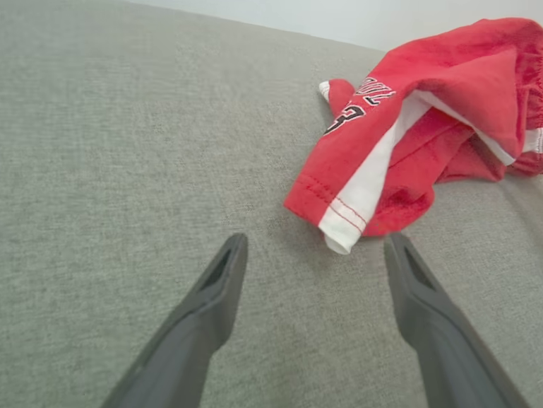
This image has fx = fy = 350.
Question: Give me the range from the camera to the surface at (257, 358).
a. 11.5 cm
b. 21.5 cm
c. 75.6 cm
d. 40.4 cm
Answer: a

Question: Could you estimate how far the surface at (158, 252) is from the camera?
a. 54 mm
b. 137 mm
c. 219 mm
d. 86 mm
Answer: b

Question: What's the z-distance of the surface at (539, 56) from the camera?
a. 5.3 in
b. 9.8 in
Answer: b

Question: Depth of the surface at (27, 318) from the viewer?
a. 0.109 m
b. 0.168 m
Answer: a

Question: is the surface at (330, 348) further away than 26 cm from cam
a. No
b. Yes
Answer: a

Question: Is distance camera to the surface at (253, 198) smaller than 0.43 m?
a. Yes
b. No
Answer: a

